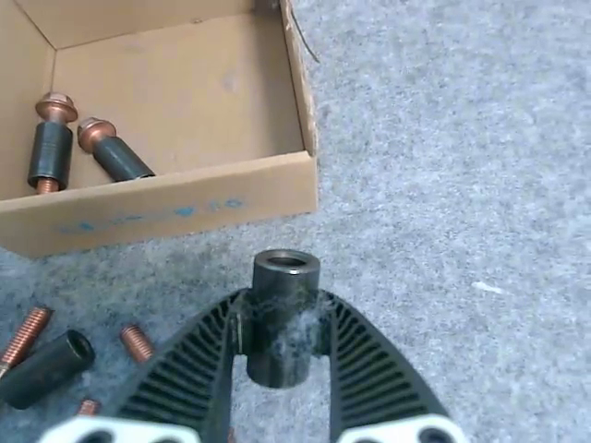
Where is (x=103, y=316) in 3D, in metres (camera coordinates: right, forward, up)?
(-0.097, 0.201, -0.045)

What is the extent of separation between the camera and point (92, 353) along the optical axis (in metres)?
0.19

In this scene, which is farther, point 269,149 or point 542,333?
point 269,149

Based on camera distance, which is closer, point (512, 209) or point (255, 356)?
point (255, 356)

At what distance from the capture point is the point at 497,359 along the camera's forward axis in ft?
0.59

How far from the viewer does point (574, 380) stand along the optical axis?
173 mm

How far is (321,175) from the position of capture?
22.1cm

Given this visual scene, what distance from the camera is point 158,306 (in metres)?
0.20

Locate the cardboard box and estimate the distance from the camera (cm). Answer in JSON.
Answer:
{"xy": [185, 199], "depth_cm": 17.9}

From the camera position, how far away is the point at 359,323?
0.359ft

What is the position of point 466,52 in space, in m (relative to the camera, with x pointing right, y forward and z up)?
(0.094, 0.246, 0.100)

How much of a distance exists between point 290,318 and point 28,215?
0.13 m

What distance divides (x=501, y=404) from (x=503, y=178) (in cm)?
10.7

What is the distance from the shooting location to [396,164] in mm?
220

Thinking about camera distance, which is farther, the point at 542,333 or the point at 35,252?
the point at 35,252

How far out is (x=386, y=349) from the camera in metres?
0.10

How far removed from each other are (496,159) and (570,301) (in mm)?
77

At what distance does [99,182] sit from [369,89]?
0.16 m

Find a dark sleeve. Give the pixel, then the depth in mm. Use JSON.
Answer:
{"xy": [286, 273], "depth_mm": 109}

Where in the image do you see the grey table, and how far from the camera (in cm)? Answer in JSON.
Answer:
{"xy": [461, 184], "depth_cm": 21.2}
